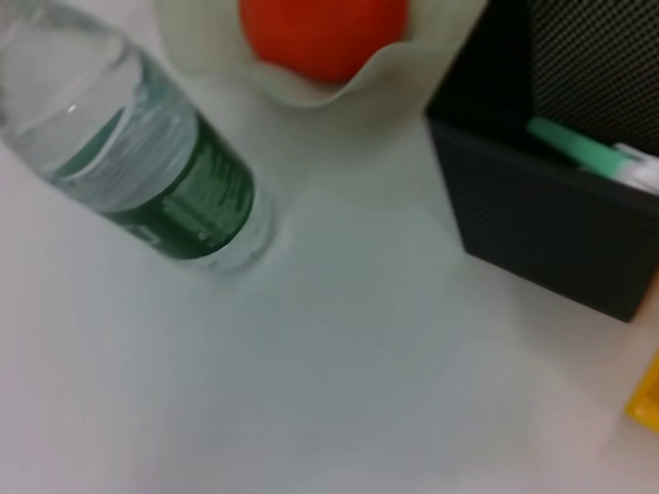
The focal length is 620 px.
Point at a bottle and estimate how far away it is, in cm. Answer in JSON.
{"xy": [97, 120], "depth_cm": 19.7}
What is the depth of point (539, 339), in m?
0.246
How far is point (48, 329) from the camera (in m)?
0.313
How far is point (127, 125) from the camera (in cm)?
20.2
